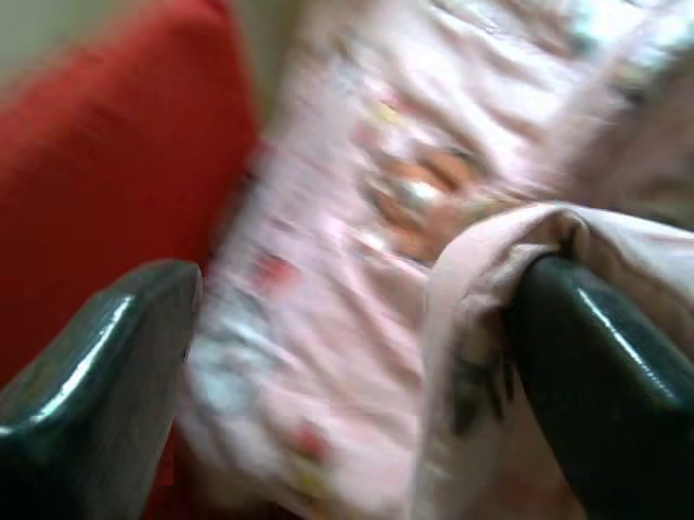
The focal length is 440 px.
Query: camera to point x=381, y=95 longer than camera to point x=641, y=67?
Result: yes
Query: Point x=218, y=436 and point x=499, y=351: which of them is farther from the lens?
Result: point x=218, y=436
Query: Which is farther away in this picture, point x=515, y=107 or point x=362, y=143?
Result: point x=362, y=143
